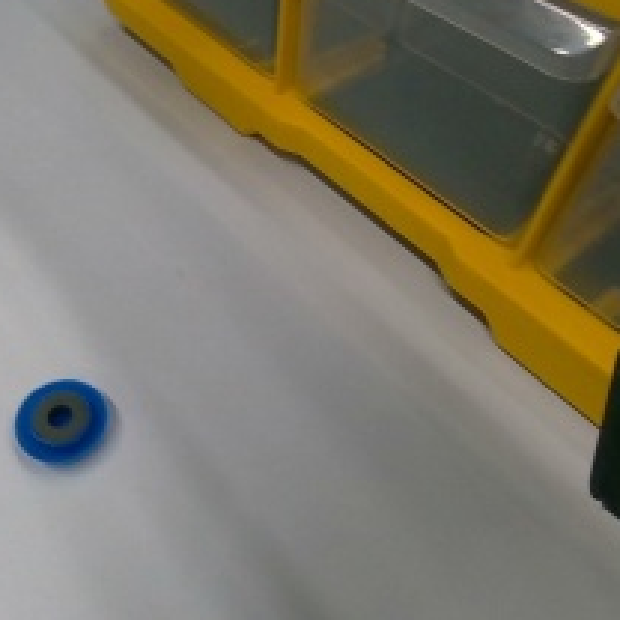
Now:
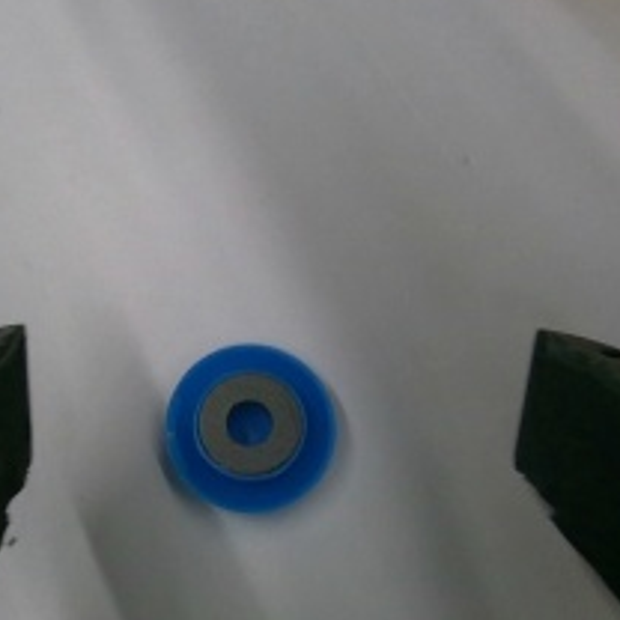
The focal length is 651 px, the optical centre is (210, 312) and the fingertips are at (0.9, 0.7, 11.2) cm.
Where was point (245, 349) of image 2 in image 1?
[58, 382]
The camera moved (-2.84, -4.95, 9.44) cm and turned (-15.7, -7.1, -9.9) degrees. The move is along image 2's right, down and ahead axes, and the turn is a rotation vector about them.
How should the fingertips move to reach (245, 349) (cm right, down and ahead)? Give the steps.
Same point in image 1: (58, 382)
Lens distortion: small
Without the rotation = (58, 382) rotated by (15.7, 7.1, 9.9) degrees = (146, 183)
Disparity in y = 183 - 349 = -166 px
Pixels from centre = 183 - 312 = -129 px
Depth = (focal length * move down - pixels from centre * move ahead) / disparity = (651 * (-4.95) - (-129) * 9.44) / (-166) = (-3222.45 - (-1217.76)) / (-166) = -2004.69 / (-166) = 12.1 cm
Right of the camera = (x - centre x) * depth / focal length = (245 - 210) * 12.1 / 651 = 0.7 cm
Down from the camera = (y - centre y) * depth / focal length = (349 - 312) * 12.1 / 651 = 0.7 cm
Offset = (right, down, depth) - fingertips = (0.7, 0.7, 12.1) - (0.9, 0.7, 11.2) = (-0.2, 0.0, 0.9) cm
Between the fingers? maybe
